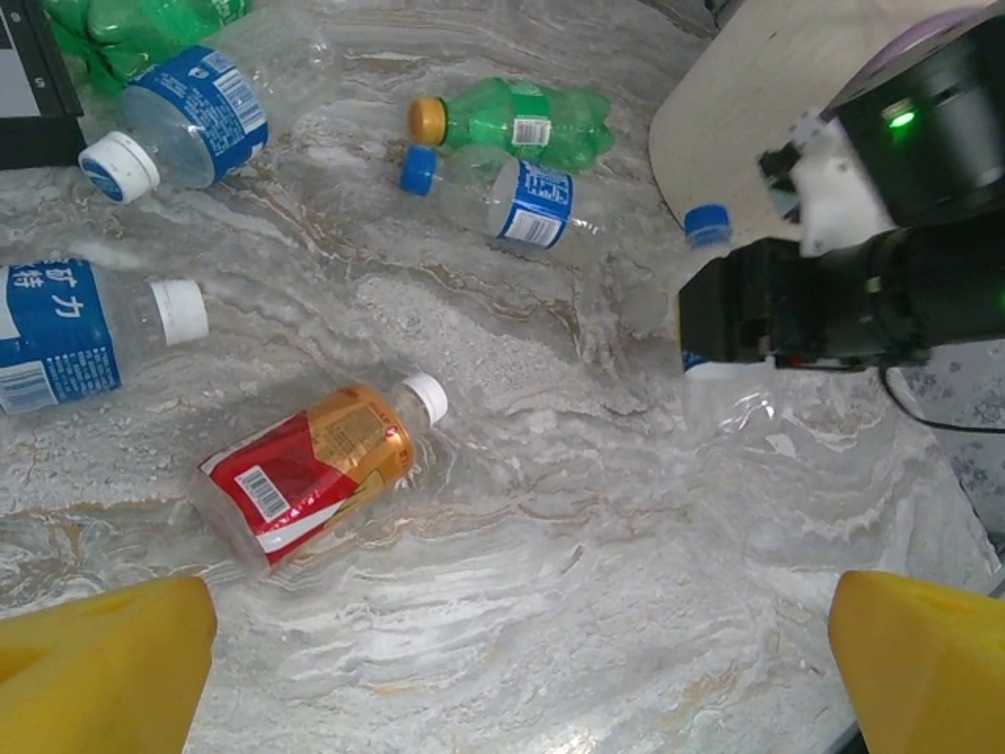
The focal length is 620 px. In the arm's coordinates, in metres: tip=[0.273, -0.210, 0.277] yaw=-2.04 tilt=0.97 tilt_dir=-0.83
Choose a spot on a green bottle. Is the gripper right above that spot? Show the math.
Green bottle: at (550, 126)
Spot straight below the gripper: (280, 646)
Gap right in the picture ≈ 0.124 m
Gap up in the picture ≈ 0.346 m
Picture right, in the arm's axes = (cos(yaw), sin(yaw)) = (cos(-2.04), sin(-2.04)) = (-0.452, -0.892)
Picture up, in the arm's axes = (-sin(yaw), cos(yaw)) = (0.892, -0.452)
Move = gap right × picture right + gap up × picture up = 0.124 × (-0.452, -0.892) + 0.346 × (0.892, -0.452) = (0.253, -0.267) m
Goal = tip + move = (0.273, -0.210) + (0.253, -0.267) = (0.526, -0.477) m
Distance to move = √(0.253² + (-0.267)²) = 0.368 m
Lined up (within 0.02 m)? 0.368 ≥ 0.02, so no
